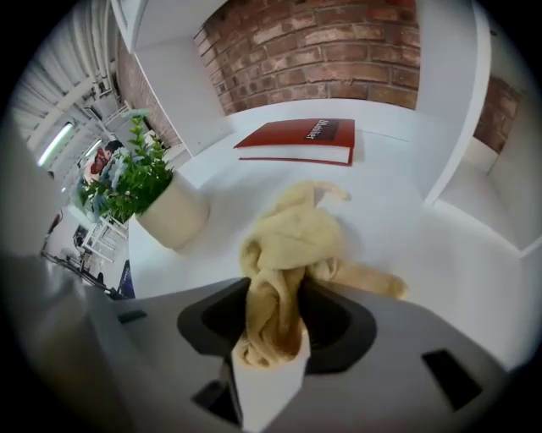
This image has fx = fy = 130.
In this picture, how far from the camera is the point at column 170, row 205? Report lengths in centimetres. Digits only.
14.0
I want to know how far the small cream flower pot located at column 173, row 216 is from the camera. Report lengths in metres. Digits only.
0.145
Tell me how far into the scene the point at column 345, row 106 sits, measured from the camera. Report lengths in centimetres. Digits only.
24.0
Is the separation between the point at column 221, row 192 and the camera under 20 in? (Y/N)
Y
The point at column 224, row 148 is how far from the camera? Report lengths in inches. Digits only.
15.9
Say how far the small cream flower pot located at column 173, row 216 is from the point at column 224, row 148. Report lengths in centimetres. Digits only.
35.3
